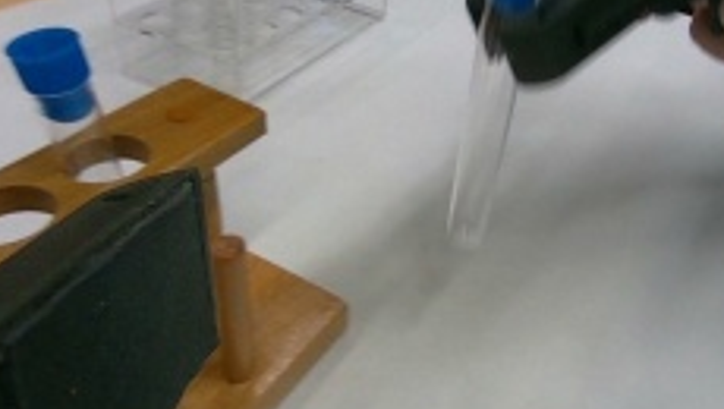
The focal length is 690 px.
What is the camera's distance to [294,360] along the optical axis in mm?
239

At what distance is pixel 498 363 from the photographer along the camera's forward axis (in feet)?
0.836

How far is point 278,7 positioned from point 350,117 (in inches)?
2.79

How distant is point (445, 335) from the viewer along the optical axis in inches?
10.43

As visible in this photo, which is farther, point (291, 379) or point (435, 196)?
point (435, 196)

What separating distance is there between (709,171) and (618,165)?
5.3 cm

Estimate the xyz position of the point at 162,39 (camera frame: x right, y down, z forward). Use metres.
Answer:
(-0.102, -0.087, 0.375)

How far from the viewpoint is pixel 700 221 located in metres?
0.318

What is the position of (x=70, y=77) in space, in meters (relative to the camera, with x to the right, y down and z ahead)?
(-0.069, -0.031, 0.178)

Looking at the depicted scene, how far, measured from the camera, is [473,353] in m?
0.258

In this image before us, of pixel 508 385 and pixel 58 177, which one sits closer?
pixel 58 177

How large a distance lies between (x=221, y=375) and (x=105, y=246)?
17.0 cm

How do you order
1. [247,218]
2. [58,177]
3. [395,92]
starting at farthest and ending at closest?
[395,92] → [247,218] → [58,177]

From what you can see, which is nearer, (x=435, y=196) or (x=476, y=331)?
(x=476, y=331)

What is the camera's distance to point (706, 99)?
41.1cm

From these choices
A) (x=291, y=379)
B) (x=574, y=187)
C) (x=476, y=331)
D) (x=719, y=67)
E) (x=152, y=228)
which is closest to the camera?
(x=152, y=228)

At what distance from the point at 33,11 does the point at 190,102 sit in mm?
287

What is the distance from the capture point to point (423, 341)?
0.861ft

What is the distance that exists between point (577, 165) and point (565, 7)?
0.193 m

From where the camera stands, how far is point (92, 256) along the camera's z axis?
0.070m

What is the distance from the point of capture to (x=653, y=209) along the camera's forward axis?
32.6 cm

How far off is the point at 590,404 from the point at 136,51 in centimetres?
32.1

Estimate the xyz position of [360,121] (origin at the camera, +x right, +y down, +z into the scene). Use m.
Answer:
(0.000, -0.046, 0.376)
